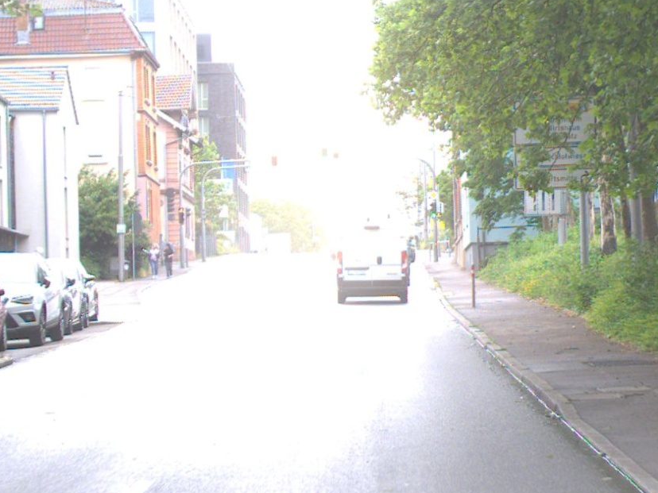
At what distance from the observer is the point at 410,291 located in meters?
77.5

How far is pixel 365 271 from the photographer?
7669 cm

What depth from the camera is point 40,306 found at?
45.2 meters

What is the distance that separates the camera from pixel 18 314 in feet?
136
